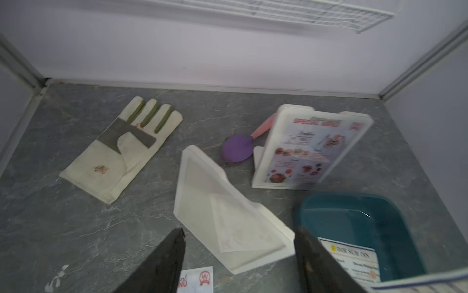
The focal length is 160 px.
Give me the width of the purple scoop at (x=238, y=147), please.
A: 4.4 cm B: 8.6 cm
B
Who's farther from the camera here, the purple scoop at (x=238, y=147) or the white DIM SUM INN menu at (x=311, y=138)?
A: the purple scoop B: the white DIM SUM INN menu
A
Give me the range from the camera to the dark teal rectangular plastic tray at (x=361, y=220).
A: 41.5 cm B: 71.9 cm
A
